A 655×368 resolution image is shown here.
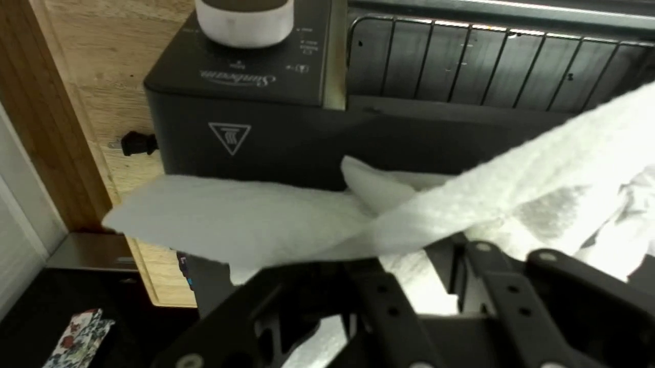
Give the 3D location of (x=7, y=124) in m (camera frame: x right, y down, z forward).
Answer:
(-1.251, -0.241, 1.460)

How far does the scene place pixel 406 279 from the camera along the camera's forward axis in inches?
5.81

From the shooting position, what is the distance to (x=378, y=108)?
0.152 metres

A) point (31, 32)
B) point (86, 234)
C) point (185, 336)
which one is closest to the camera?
point (185, 336)

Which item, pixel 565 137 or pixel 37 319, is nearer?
pixel 565 137

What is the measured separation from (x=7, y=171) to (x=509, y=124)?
188.3cm

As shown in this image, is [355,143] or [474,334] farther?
[355,143]

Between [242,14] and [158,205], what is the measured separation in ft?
0.271

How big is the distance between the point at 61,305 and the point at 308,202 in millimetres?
1710

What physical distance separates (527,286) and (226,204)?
0.333 feet

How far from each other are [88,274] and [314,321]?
5.965 feet

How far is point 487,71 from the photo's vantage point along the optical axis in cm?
29.5

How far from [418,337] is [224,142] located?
4.42 inches

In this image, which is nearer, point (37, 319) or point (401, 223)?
point (401, 223)

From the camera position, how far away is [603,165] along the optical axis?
11.5cm

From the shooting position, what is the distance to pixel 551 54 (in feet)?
0.935

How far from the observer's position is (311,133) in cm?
15.3

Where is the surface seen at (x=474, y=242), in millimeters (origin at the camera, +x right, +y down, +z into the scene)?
(50, 19, 130)

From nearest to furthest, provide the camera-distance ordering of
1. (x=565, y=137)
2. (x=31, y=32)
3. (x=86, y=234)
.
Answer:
(x=565, y=137) < (x=31, y=32) < (x=86, y=234)

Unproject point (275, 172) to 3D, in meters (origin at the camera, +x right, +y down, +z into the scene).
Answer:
(-0.024, -0.006, 0.166)

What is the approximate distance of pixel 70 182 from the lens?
1.645m

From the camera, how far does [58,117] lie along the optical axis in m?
1.443

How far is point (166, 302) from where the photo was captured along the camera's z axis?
0.578 metres
